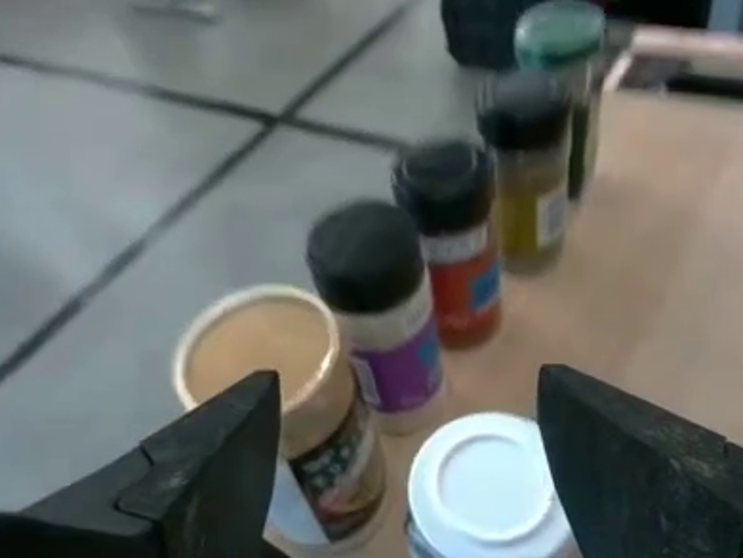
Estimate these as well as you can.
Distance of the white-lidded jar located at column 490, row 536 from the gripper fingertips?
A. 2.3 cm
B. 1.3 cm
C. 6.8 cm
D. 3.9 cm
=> C
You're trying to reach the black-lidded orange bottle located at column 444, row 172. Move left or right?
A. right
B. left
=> A
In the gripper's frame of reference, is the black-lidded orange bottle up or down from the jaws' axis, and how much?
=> 1.1 cm up.
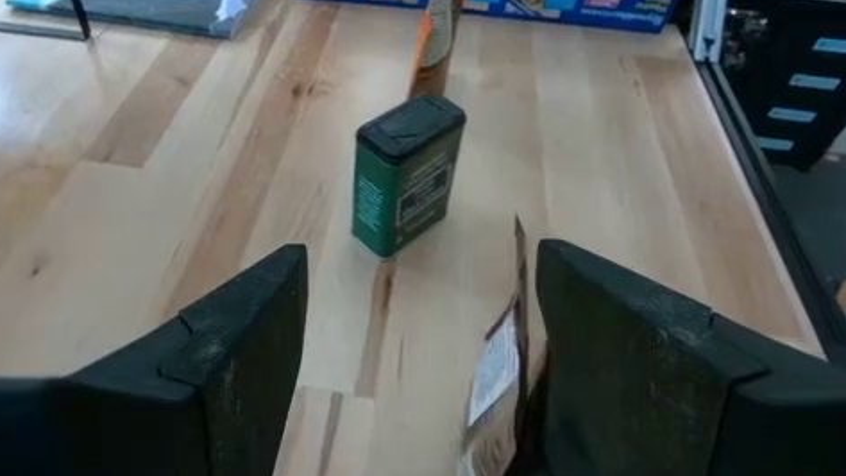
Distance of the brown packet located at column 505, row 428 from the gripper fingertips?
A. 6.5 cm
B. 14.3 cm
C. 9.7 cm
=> C
